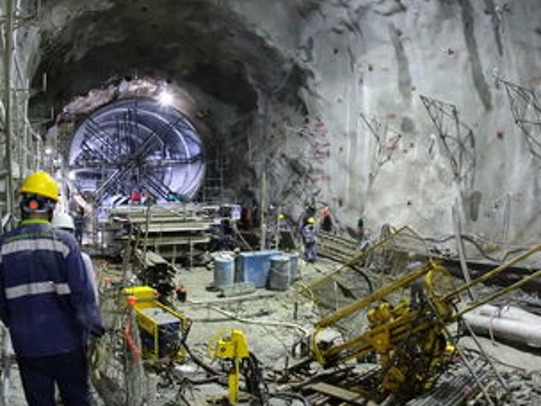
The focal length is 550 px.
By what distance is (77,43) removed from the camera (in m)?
14.6

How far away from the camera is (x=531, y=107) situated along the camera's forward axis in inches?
380

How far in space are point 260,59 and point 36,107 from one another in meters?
7.08

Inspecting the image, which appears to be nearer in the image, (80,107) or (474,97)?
(474,97)

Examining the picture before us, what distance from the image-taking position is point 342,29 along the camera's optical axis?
1332cm

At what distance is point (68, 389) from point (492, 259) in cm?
860

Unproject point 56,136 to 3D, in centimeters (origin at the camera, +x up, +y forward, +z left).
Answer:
(236, 1871, 760)

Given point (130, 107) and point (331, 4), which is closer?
point (331, 4)

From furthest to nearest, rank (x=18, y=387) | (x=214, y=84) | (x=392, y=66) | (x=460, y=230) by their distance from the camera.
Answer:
(x=214, y=84)
(x=392, y=66)
(x=460, y=230)
(x=18, y=387)

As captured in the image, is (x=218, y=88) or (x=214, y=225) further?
(x=218, y=88)

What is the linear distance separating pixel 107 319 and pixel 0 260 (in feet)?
13.0

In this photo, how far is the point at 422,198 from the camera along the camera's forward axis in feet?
38.5

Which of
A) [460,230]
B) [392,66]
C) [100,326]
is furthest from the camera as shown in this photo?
[392,66]

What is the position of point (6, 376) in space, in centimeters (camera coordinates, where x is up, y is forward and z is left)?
(-114, 348, 174)

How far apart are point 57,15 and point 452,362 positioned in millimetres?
10162

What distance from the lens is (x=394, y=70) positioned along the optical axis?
40.7ft

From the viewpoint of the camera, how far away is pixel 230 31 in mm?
15033

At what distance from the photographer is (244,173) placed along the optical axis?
18698 mm

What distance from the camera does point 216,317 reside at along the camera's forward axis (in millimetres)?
8851

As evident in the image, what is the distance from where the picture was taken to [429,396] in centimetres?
521

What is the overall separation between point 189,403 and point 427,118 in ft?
26.9

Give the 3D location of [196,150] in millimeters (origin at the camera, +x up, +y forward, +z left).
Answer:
(2083, 21443, 2965)

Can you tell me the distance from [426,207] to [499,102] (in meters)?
2.52
